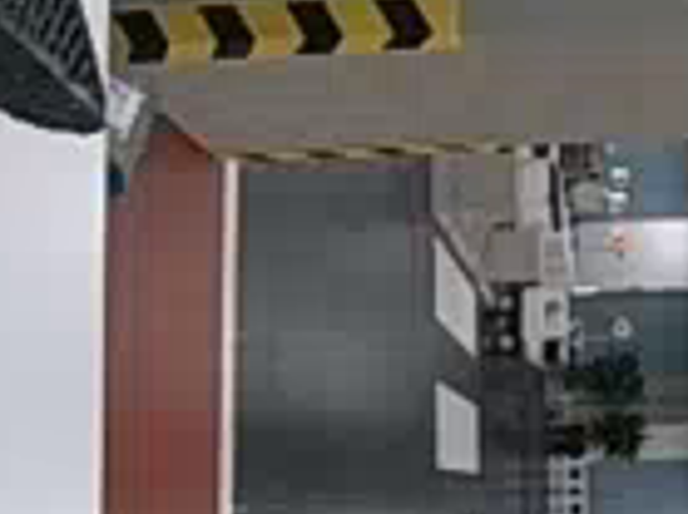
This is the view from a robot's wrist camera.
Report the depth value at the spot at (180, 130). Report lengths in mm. 2998 mm.
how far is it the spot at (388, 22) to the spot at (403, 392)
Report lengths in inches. 142 in.
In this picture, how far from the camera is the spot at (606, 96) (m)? 2.61 m.
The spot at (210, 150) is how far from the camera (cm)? 312 cm.
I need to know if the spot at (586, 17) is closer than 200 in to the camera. Yes.
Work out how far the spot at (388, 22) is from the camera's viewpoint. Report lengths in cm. 232 cm.
